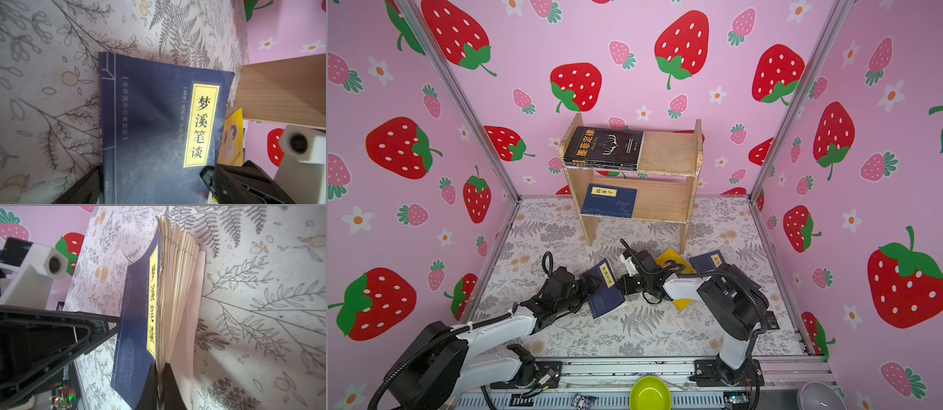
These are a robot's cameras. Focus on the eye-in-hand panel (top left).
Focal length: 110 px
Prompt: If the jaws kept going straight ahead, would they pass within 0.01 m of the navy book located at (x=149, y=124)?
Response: Nope.

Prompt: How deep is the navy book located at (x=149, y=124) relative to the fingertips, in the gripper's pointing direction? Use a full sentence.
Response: Counting only the direction the gripper points, the navy book located at (x=149, y=124) is ahead of the jaw tips by 2.8 cm.

